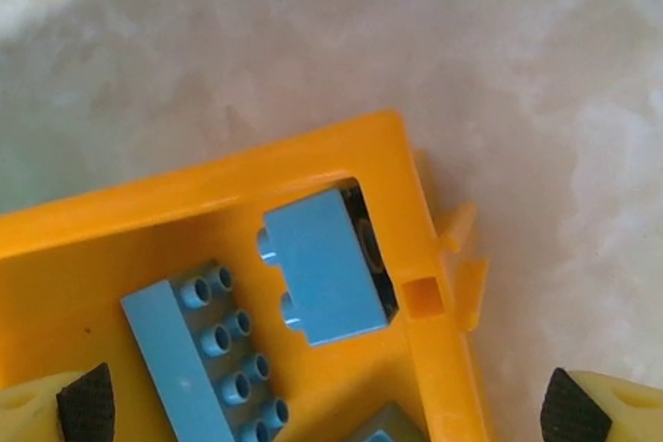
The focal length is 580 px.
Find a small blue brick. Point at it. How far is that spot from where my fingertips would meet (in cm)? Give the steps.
Where the fingertips would meet: at (326, 400), depth ~ 9.3 cm
Small blue brick: at (340, 299), depth ~ 12.4 cm
Forward = object depth - fingertip depth = 12.4 - 9.3 = 3.1 cm
Right of the fingertips ~ 0.3 cm
Down from the fingertips ~ -1.0 cm
Distance = sqrt(forward**2 + right**2 + down**2) = sqrt(3.1**2 + 0.3**2 + (-1.0)**2) = 3.3 cm
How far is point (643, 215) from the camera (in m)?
0.163
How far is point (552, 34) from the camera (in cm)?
16.6
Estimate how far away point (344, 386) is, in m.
0.194
